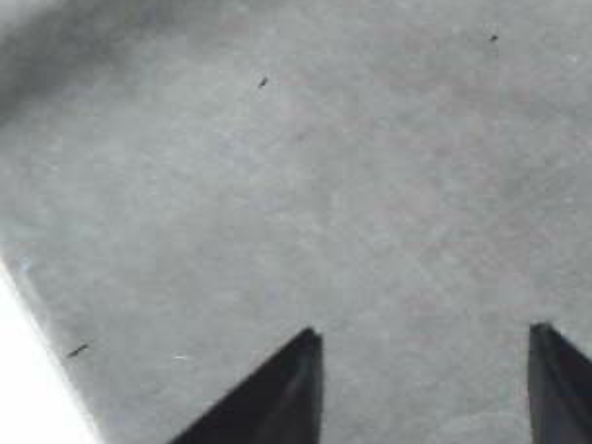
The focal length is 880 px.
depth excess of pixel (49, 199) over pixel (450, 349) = 10.9cm.
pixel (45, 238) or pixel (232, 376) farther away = Pixel (45, 238).
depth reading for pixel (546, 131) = 39.7cm.
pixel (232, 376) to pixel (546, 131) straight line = 17.9cm.
